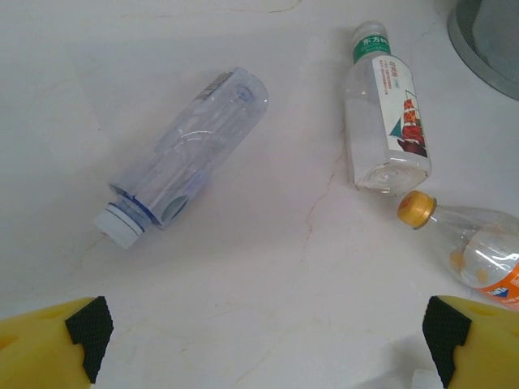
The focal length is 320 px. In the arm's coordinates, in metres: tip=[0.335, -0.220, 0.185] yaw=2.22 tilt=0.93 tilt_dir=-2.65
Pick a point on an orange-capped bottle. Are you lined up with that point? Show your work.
Orange-capped bottle: pixel (474, 255)
Spot straight below the gripper: (220, 337)
Offset right in the picture: about 0.205 m
Offset up in the picture: about 0.060 m
Picture right, in the arm's axes = (cos(yaw), sin(yaw)) = (cos(2.22), sin(2.22)) = (-0.605, 0.797)
Picture up, in the arm's axes = (-sin(yaw), cos(yaw)) = (-0.797, -0.605)
Move = offset right * picture right + offset up * picture up = 0.205 * (-0.605, 0.797) + 0.060 * (-0.797, -0.605) = (-0.172, 0.127) m
Goal = tip + move = (0.335, -0.220) + (-0.172, 0.127) = (0.163, -0.093) m
Distance to move = sqrt((-0.172)^2 + 0.127^2) = 0.214 m
Lined up (within 0.02 m)? 0.214 >= 0.02, so no
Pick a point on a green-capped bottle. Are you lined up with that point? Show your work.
Green-capped bottle: pixel (385, 113)
Spot straight below the gripper: (220, 337)
Offset right in the picture: about 0.129 m
Offset up in the picture: about 0.175 m
Picture right, in the arm's axes = (cos(yaw), sin(yaw)) = (cos(2.22), sin(2.22)) = (-0.605, 0.797)
Picture up, in the arm's axes = (-sin(yaw), cos(yaw)) = (-0.797, -0.605)
Move = offset right * picture right + offset up * picture up = 0.129 * (-0.605, 0.797) + 0.175 * (-0.797, -0.605) = (-0.218, -0.003) m
Goal = tip + move = (0.335, -0.220) + (-0.218, -0.003) = (0.117, -0.223) m
Distance to move = sqrt((-0.218)^2 + (-0.003)^2) = 0.218 m
Lined up (within 0.02 m)? 0.218 >= 0.02, so no
